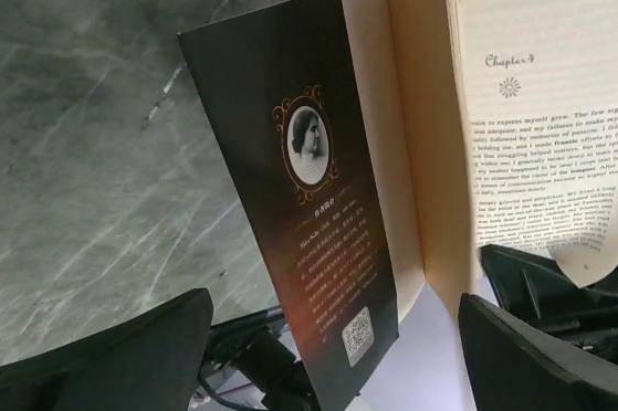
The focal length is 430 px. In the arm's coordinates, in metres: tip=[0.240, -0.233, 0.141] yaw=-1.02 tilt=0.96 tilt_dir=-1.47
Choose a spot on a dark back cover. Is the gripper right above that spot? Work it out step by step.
Dark back cover: at (320, 202)
Where the gripper would land: (88, 105)
Error right in the image ≈ 0.033 m
Error up in the image ≈ -0.027 m
Image right, in the arm's axes = (cos(yaw), sin(yaw)) = (cos(-1.02), sin(-1.02)) = (0.523, -0.852)
Image up, in the arm's axes = (-sin(yaw), cos(yaw)) = (0.852, 0.523)
Move = error right × image right + error up × image up = 0.033 × (0.523, -0.852) + (-0.027) × (0.852, 0.523) = (-0.006, -0.042) m
Goal = tip + move = (0.240, -0.233) + (-0.006, -0.042) = (0.234, -0.275) m
Length of the move = √((-0.006)² + (-0.042)²) = 0.042 m
Lined up (within 0.02 m)? 0.042 ≥ 0.02, so no
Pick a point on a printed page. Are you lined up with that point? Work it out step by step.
Printed page: at (552, 125)
Where the gripper would land: (88, 105)
Error right in the image ≈ 0.136 m
Error up in the image ≈ -0.032 m
Image right, in the arm's axes = (cos(yaw), sin(yaw)) = (cos(-1.02), sin(-1.02)) = (0.523, -0.852)
Image up, in the arm's axes = (-sin(yaw), cos(yaw)) = (0.852, 0.523)
Move = error right × image right + error up × image up = 0.136 × (0.523, -0.852) + (-0.032) × (0.852, 0.523) = (0.044, -0.133) m
Goal = tip + move = (0.240, -0.233) + (0.044, -0.133) = (0.284, -0.366) m
Length of the move = √(0.044² + (-0.133)²) = 0.140 m
Lined up (within 0.02 m)? 0.140 ≥ 0.02, so no
